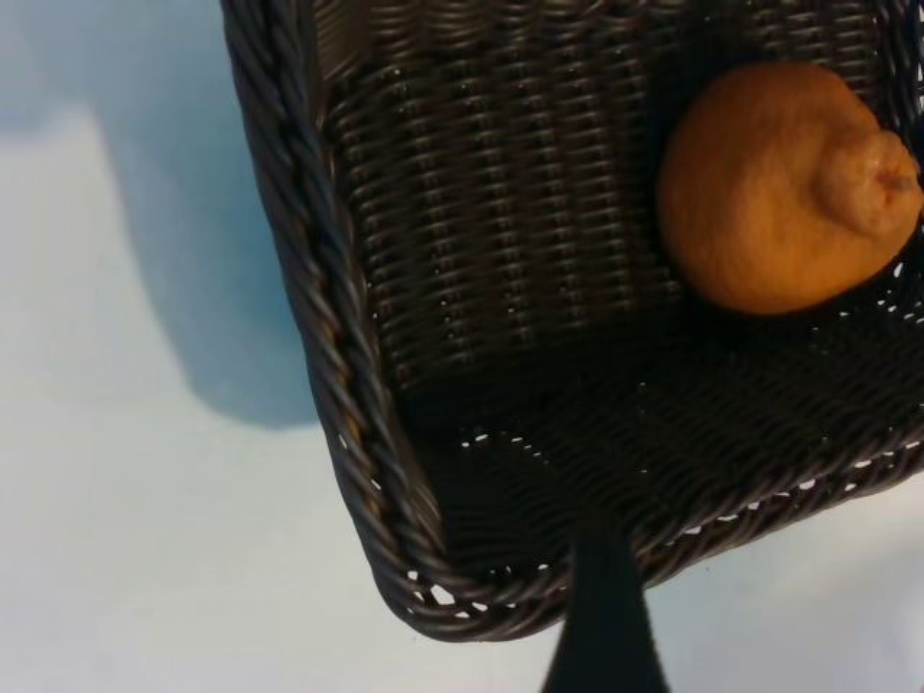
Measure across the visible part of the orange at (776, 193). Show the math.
True size ~ 8.9 cm
Edges: (692, 106), (862, 281)
Apparent size = sqrt((862 - 692)**2 + (281 - 106)**2) = 244 px
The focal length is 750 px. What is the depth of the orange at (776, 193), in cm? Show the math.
Depth = focal length * true size / apparent size = 750 * 8.9 / 244 = 27.4 cm
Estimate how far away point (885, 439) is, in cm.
24.6
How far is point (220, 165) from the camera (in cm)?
25.3
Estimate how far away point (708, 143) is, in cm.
27.0
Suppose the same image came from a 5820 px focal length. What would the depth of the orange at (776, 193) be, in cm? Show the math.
Depth = focal length * true size / apparent size = 5820 * 8.9 / 244 = 212.3 cm
